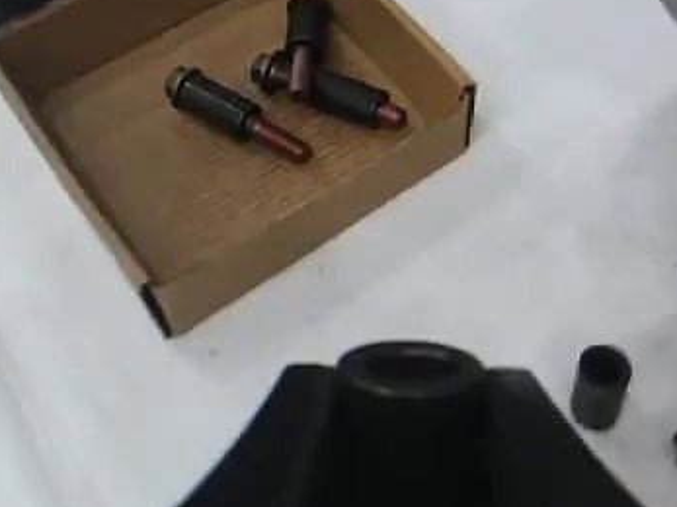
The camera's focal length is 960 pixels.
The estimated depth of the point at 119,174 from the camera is 0.420 m.
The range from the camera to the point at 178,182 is 0.414 m.
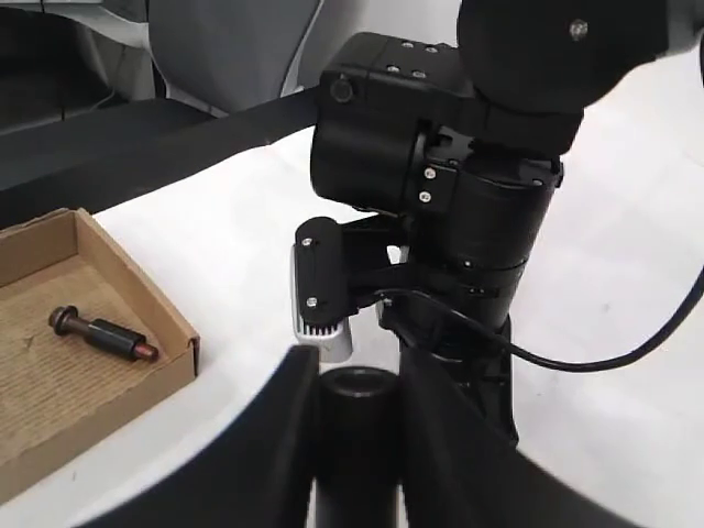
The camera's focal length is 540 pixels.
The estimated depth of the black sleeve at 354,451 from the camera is 0.102 m.
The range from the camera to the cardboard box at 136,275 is 0.351 m.
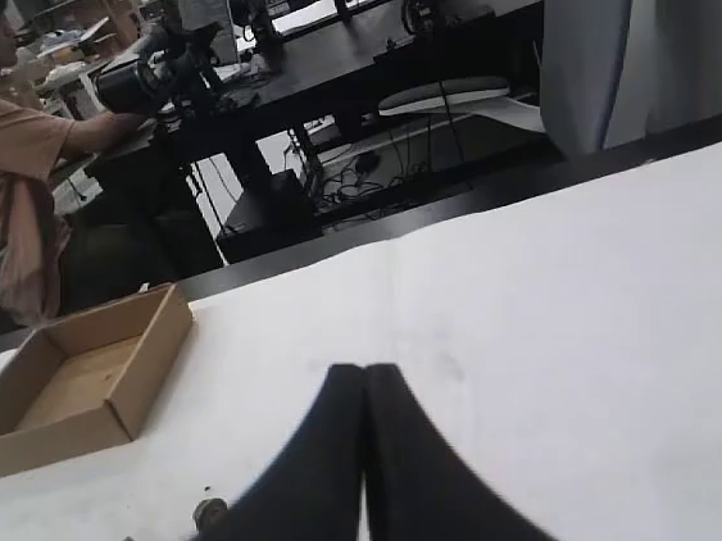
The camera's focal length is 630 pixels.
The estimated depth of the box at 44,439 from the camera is 0.463 m.
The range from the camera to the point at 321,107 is 1.318 m.
